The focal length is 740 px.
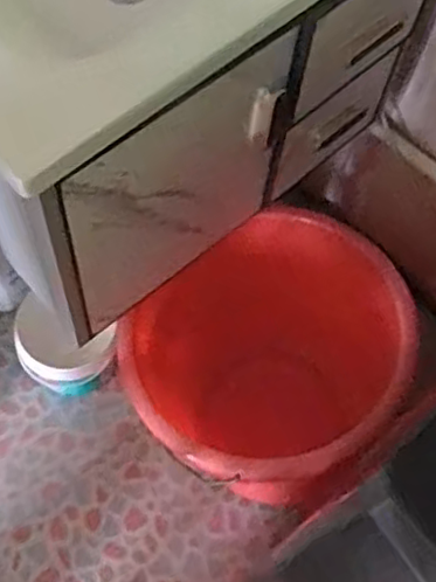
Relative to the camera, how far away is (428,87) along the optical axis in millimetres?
1072

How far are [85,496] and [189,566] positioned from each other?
202 mm

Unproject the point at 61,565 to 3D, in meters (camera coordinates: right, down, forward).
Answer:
(-0.257, 0.441, 1.223)

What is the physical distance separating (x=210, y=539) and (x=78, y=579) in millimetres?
220

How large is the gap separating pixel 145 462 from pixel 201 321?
284mm

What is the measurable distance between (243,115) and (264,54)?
0.291 feet

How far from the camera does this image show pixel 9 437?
1286 mm

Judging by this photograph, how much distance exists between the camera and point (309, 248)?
1.125 metres

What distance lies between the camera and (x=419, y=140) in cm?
114.9

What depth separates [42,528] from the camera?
1245 mm

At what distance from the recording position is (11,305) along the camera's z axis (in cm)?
132.7

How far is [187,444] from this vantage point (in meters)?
0.958

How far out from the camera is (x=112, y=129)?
59.6cm

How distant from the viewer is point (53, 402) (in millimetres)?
1307

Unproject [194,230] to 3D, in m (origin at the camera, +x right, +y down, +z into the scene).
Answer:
(-0.031, -0.077, 0.928)

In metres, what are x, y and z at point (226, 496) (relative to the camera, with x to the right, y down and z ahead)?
(0.009, 0.337, 1.274)

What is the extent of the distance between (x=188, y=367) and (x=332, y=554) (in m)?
0.348

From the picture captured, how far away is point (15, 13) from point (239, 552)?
2.928 ft
